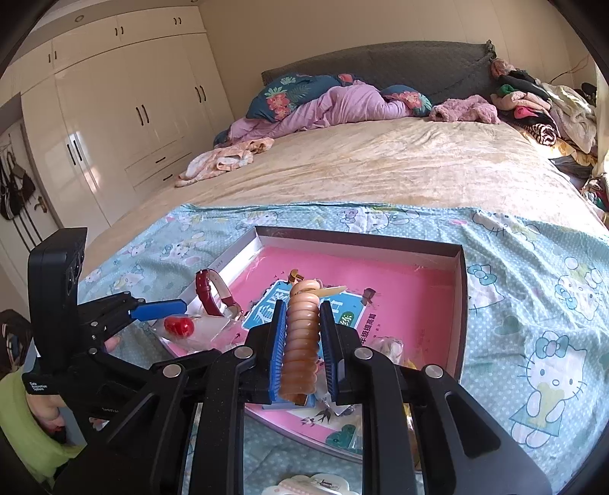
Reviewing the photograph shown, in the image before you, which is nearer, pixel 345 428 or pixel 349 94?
pixel 345 428

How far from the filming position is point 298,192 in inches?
20.84

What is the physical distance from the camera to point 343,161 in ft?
2.108

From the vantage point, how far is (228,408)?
5.2 centimetres

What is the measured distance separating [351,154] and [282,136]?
0.865 metres

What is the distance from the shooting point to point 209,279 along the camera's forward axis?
0.756 feet

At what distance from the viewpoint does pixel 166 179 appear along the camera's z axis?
2034 millimetres

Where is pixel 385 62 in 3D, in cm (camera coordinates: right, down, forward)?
(65.6, -148.1, 131.1)

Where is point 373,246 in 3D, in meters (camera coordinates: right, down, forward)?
(0.086, -0.005, 0.277)

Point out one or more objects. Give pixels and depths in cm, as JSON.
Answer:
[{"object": "orange spiral hair clip", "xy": [302, 335], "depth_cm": 10.7}]

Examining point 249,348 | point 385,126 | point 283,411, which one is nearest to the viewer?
point 249,348

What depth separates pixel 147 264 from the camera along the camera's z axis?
44.2cm

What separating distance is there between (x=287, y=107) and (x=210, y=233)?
1.128 metres

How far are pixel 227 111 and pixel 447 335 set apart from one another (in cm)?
315.8

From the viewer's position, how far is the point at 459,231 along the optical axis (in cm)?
28.0

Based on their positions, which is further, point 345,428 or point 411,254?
point 411,254

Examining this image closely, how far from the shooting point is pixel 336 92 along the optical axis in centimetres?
117.6

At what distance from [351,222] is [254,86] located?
262.5cm
